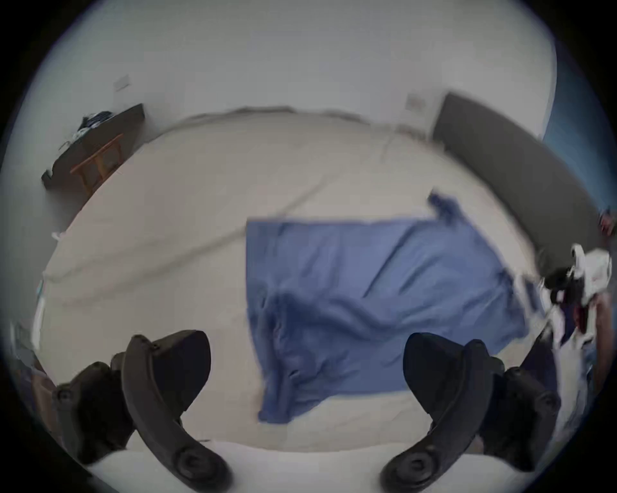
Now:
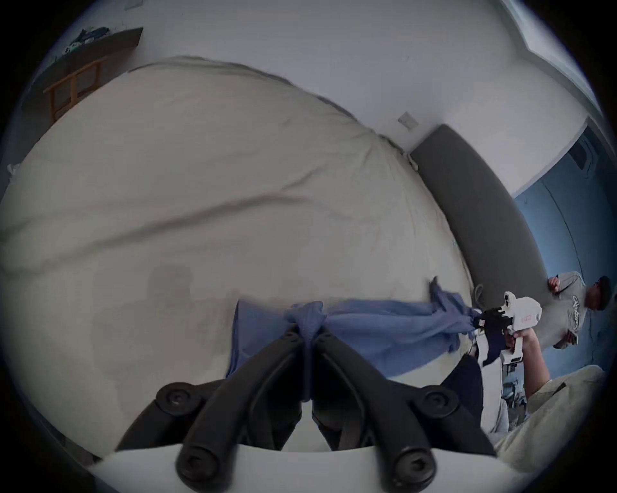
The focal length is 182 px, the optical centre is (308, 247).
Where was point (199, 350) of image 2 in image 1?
[229, 349]
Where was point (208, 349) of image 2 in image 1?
[237, 347]
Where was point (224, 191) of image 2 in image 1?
[246, 217]
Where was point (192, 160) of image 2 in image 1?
[217, 200]
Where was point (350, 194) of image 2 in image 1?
[371, 190]
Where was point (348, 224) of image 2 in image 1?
[372, 218]
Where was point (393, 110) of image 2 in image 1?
[397, 99]
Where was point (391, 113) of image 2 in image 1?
[396, 103]
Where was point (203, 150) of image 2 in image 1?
[225, 190]
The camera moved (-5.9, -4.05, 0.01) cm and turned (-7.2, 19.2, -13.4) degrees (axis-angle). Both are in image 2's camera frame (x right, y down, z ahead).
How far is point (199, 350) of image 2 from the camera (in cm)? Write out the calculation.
Same point in image 1: (229, 349)
Lens distortion: too large to triangulate
Estimated depth ≈ 14.9 cm
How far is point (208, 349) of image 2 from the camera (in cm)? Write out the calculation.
Same point in image 1: (237, 347)
Lens distortion: too large to triangulate
Estimated depth ≈ 15.5 cm
